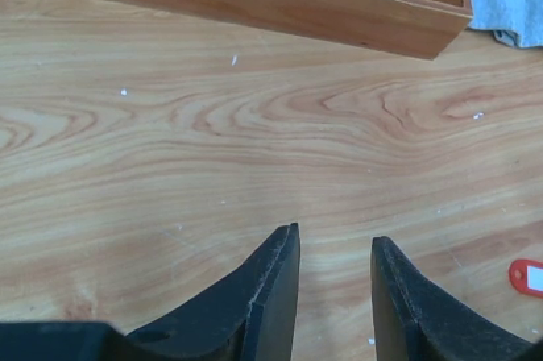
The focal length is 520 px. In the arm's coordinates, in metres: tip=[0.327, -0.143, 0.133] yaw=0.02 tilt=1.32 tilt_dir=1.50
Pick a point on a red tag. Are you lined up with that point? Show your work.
Red tag: pixel (533, 279)
Spot straight below the gripper: (253, 312)
Offset right in the image ≈ 0.172 m
Offset up in the image ≈ 0.033 m
Image right, in the arm's axes = (cos(yaw), sin(yaw)) = (cos(0.02), sin(0.02)) = (1.000, 0.020)
Image up, in the arm's axes = (-sin(yaw), cos(yaw)) = (-0.020, 1.000)
Move = offset right × image right + offset up × image up = 0.172 × (1.000, 0.020) + 0.033 × (-0.020, 1.000) = (0.171, 0.036) m
Goal = tip + move = (0.327, -0.143) + (0.171, 0.036) = (0.498, -0.107) m
Distance to move = √(0.171² + 0.036²) = 0.175 m
Lined up (within 0.02 m)? 0.175 ≥ 0.02, so no
